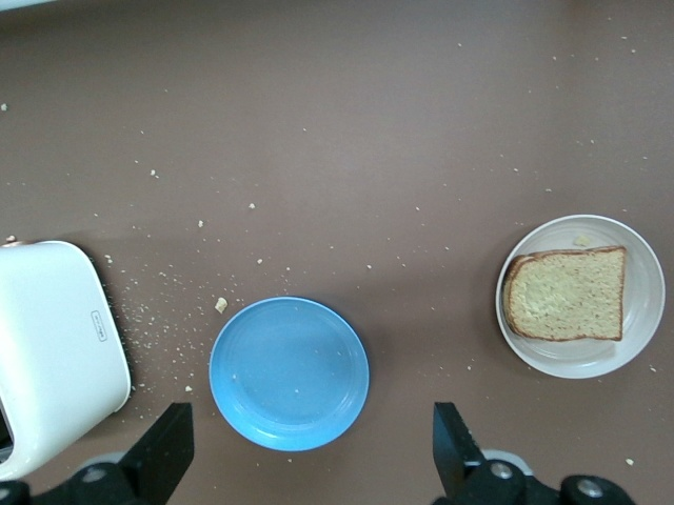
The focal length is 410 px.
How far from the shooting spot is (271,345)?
51.5cm

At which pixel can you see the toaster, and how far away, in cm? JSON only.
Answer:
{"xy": [52, 351], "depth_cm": 40.5}

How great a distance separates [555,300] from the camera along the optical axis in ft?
1.607

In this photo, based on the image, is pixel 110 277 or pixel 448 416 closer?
pixel 448 416

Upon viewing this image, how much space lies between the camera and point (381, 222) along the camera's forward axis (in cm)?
50.2

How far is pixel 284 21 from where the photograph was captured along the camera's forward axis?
481mm

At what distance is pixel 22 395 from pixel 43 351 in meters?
0.042

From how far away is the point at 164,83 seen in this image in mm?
492

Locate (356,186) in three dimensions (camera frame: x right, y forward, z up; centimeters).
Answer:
(1.9, 49.9, 8.6)

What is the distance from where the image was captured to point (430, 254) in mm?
505

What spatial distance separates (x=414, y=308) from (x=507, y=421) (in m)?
0.192

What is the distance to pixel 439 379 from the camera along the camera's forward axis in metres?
0.521

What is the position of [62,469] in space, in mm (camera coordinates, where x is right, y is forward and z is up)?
(-377, 549, -289)

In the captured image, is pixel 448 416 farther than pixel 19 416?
No

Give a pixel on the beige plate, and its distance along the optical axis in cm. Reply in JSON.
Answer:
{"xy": [645, 300], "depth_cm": 48.8}

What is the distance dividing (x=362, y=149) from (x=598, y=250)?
30.7 centimetres

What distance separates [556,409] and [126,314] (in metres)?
0.567

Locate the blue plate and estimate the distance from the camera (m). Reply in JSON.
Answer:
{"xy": [290, 372], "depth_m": 0.519}

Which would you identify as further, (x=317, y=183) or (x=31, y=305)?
(x=317, y=183)

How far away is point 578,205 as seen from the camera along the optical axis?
493 mm
